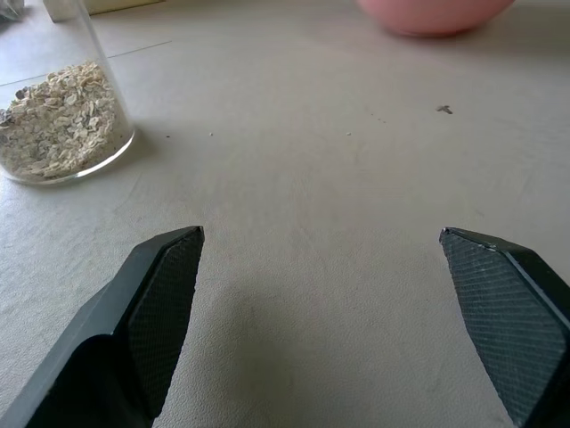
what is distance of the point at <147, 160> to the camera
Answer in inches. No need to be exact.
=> 7
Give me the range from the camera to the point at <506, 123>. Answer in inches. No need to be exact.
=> 7
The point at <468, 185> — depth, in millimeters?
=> 145
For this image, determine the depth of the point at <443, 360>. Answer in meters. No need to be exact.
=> 0.10
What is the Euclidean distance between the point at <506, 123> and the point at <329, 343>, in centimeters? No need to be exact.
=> 15
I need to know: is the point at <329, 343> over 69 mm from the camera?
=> yes
